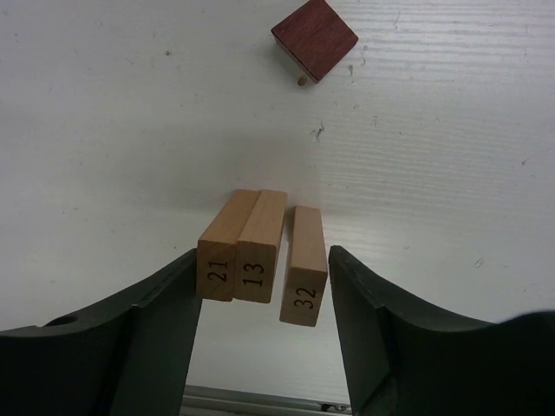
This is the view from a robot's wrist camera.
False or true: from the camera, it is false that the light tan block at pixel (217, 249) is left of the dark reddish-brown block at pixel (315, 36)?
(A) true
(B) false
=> (B) false
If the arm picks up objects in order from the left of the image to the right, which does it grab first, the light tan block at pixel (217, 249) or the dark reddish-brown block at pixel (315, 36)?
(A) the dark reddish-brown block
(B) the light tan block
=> (B) the light tan block
